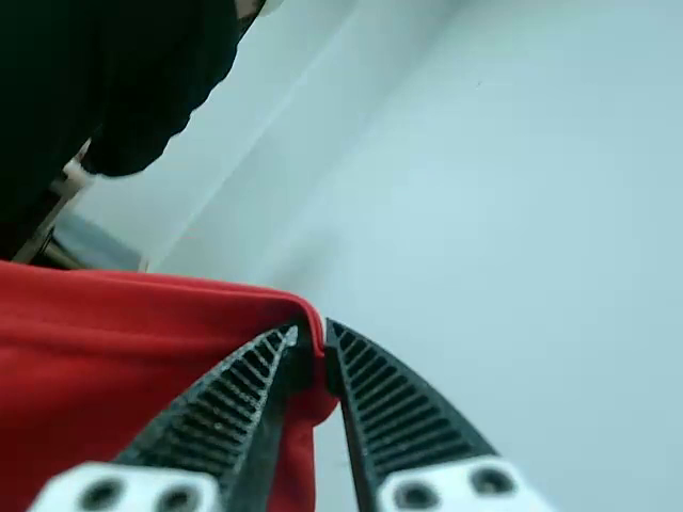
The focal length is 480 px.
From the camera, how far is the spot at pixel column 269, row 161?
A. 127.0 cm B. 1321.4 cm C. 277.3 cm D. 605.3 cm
A
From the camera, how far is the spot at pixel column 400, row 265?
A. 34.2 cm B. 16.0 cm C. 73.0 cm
C
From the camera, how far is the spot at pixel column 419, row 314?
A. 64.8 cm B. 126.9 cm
A
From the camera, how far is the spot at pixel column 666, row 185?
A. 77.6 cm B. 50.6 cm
B
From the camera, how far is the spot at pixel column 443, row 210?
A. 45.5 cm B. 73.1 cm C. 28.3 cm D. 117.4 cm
B
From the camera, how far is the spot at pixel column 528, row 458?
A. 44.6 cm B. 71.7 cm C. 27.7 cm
A
